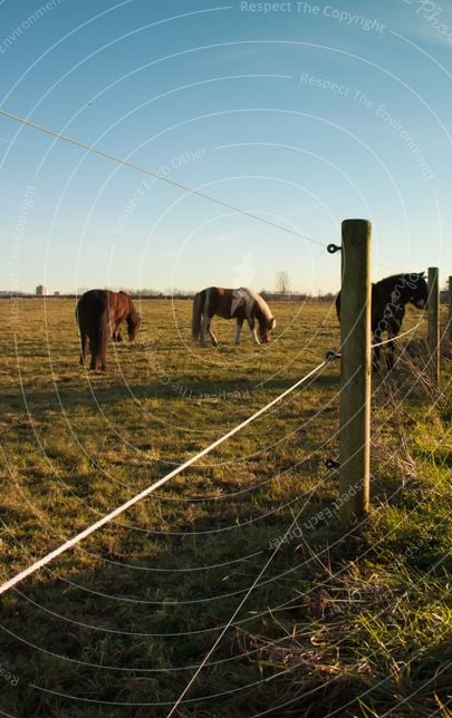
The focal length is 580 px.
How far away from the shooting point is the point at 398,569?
3149 millimetres

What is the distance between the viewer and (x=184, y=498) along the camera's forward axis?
4.88m

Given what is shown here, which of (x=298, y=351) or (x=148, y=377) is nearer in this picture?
(x=148, y=377)

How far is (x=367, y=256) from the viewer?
142 inches

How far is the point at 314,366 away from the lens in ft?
39.4

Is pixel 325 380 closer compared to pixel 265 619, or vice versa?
pixel 265 619

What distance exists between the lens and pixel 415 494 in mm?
3953

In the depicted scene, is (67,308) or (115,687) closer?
(115,687)

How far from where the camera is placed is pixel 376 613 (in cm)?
274

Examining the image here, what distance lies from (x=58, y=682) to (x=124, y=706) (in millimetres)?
361

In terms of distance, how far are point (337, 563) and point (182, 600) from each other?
0.88 meters

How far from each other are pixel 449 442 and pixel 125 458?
10.4 ft

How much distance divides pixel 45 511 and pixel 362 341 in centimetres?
287

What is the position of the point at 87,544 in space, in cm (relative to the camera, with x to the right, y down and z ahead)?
(-93, 125, 404)

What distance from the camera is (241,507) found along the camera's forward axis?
15.1 feet

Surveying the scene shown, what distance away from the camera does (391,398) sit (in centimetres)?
751

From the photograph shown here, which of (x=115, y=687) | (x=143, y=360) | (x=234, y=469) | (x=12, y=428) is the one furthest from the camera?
(x=143, y=360)

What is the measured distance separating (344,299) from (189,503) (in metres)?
2.22

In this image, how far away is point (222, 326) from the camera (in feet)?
68.9

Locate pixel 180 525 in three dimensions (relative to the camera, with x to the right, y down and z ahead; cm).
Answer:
(-33, 122, 436)

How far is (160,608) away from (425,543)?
1.53 metres

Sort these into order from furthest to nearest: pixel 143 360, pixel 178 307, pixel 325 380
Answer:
pixel 178 307, pixel 143 360, pixel 325 380

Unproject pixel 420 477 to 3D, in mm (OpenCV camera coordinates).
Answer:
(1394, 848, 4166)
